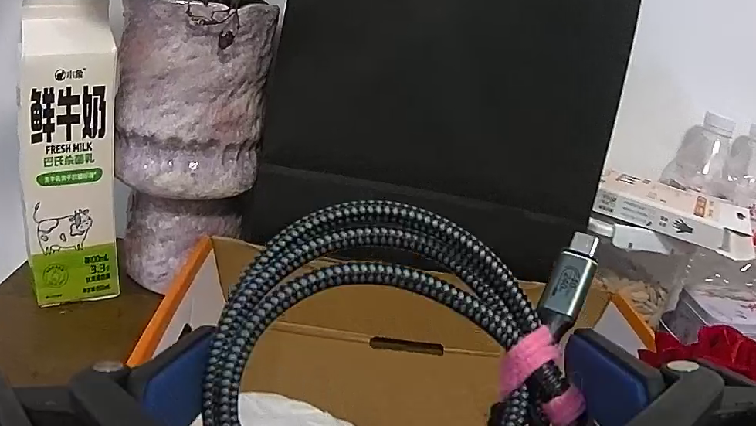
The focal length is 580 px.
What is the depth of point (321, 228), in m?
0.143
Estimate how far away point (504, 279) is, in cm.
14.1
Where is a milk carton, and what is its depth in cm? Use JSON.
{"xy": [68, 52], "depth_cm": 33.9}
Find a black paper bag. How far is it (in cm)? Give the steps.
Location: (449, 66)
Endpoints: (274, 64), (610, 133)
Size in pixels = √((610 − 274)² + (133 − 64)²) = 343 px
Real size ≈ 24.6 cm
Depth = focal length × real size ÷ size in pixels = 580 × 24.6 ÷ 343 = 41.6 cm
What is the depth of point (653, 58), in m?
0.499
